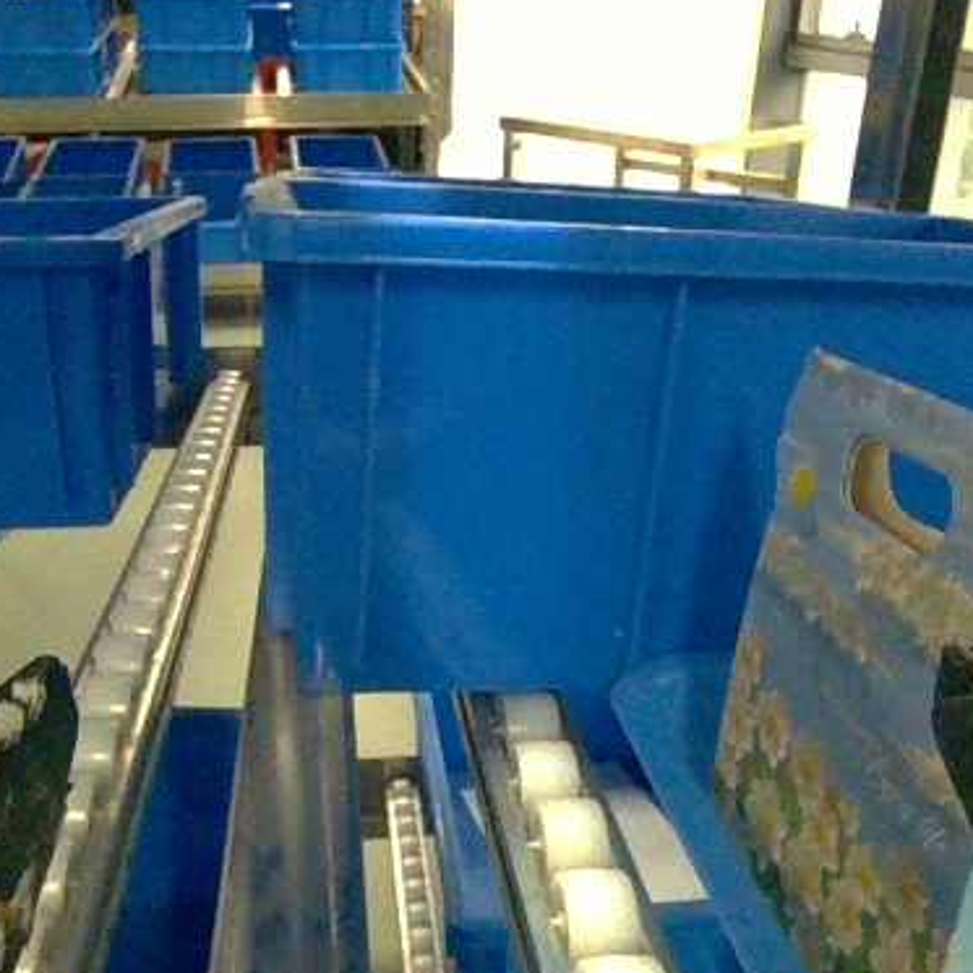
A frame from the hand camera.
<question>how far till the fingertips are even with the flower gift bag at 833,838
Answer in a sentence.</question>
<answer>The remaining forward travel before the fingers are even with the flower gift bag at 833,838 is 10.2 centimeters.</answer>
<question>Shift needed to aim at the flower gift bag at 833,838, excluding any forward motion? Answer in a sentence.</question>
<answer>To face the flower gift bag at 833,838 head-on, the hand should translate 9.3 centimeters right and 14.9 centimeters down.</answer>
